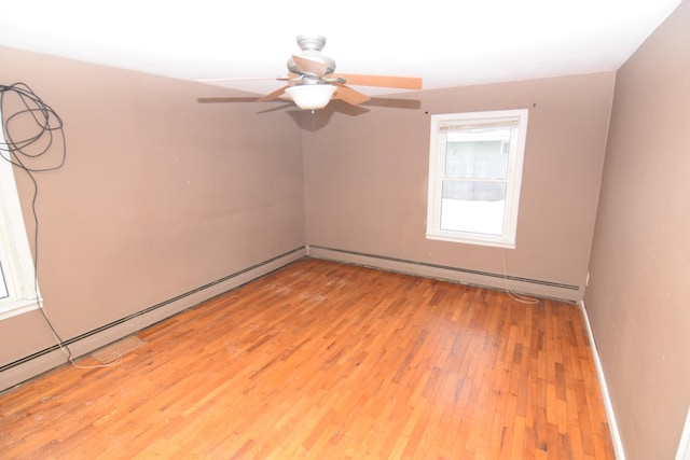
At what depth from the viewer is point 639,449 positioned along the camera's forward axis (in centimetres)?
162

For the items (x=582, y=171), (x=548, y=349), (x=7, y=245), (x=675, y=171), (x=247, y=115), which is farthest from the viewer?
(x=247, y=115)

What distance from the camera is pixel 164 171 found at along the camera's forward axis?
3.28 metres

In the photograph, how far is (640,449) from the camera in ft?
5.28

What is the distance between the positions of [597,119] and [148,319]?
4760mm

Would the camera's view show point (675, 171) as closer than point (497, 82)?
Yes

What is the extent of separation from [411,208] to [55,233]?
11.9 feet

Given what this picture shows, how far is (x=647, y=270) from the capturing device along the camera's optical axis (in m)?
1.82

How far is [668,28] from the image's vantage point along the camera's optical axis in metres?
1.89

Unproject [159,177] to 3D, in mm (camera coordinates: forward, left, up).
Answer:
(3236, 1777, 505)

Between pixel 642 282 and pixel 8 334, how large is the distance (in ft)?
13.4

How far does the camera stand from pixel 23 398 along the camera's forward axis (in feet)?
7.69

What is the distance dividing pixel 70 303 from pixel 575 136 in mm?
4815

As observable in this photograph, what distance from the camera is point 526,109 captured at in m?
3.57

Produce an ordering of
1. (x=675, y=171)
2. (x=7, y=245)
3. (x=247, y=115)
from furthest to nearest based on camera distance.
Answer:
(x=247, y=115) → (x=7, y=245) → (x=675, y=171)

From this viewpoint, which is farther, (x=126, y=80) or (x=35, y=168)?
(x=126, y=80)

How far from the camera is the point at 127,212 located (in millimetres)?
3020

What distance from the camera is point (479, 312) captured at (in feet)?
11.6

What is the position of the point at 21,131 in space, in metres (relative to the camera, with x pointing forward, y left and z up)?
(2.36, 2.25, 0.68)

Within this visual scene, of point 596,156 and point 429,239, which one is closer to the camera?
point 596,156

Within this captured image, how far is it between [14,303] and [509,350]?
382cm

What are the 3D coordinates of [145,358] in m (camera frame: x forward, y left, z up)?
(2.79, 1.65, -1.06)

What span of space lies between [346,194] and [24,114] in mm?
3404
